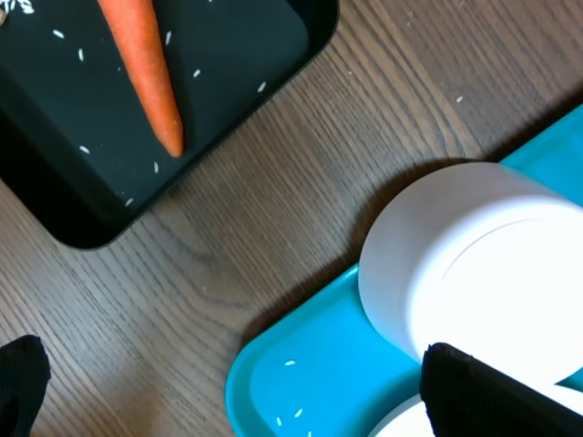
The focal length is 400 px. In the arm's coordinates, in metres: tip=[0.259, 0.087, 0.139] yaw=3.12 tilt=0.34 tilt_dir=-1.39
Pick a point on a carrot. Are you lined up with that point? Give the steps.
Carrot: at (143, 58)
Where the gripper would land: (251, 246)
Offset right in the image ~ -0.057 m
Offset up in the image ~ 0.104 m
Image right, in the arm's axes = (cos(yaw), sin(yaw)) = (cos(3.12), sin(3.12)) = (-1.000, 0.022)
Image up, in the arm's axes = (-sin(yaw), cos(yaw)) = (-0.022, -1.000)
Move = offset right * image right + offset up * image up = -0.057 * (-1.000, 0.022) + 0.104 * (-0.022, -1.000) = (0.055, -0.105) m
Goal = tip + move = (0.259, 0.087) + (0.055, -0.105) = (0.314, -0.018) m
Length of the move = sqrt(0.055**2 + (-0.105)**2) = 0.119 m
Lined up (within 0.02 m)? 0.119 >= 0.02, so no
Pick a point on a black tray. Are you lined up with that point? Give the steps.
Black tray: at (35, 103)
Where the gripper would land: (251, 246)
Offset right in the image ~ -0.131 m
Offset up in the image ~ 0.085 m
Image right, in the arm's axes = (cos(yaw), sin(yaw)) = (cos(3.12), sin(3.12)) = (-1.000, 0.022)
Image up, in the arm's axes = (-sin(yaw), cos(yaw)) = (-0.022, -1.000)
Move = offset right * image right + offset up * image up = -0.131 * (-1.000, 0.022) + 0.085 * (-0.022, -1.000) = (0.129, -0.088) m
Goal = tip + move = (0.259, 0.087) + (0.129, -0.088) = (0.388, -0.001) m
Length of the move = sqrt(0.129**2 + (-0.088)**2) = 0.156 m
Lined up (within 0.02 m)? 0.156 >= 0.02, so no
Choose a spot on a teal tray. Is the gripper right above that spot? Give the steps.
Teal tray: at (322, 378)
Where the gripper would land: (251, 246)
Offset right in the image ~ 0.047 m
Offset up in the image ~ -0.081 m
Image right, in the arm's axes = (cos(yaw), sin(yaw)) = (cos(3.12), sin(3.12)) = (-1.000, 0.022)
Image up, in the arm's axes = (-sin(yaw), cos(yaw)) = (-0.022, -1.000)
Move = offset right * image right + offset up * image up = 0.047 * (-1.000, 0.022) + (-0.081) * (-0.022, -1.000) = (-0.045, 0.082) m
Goal = tip + move = (0.259, 0.087) + (-0.045, 0.082) = (0.214, 0.169) m
Length of the move = sqrt((-0.045)**2 + 0.082**2) = 0.094 m
Lined up (within 0.02 m)? 0.094 >= 0.02, so no
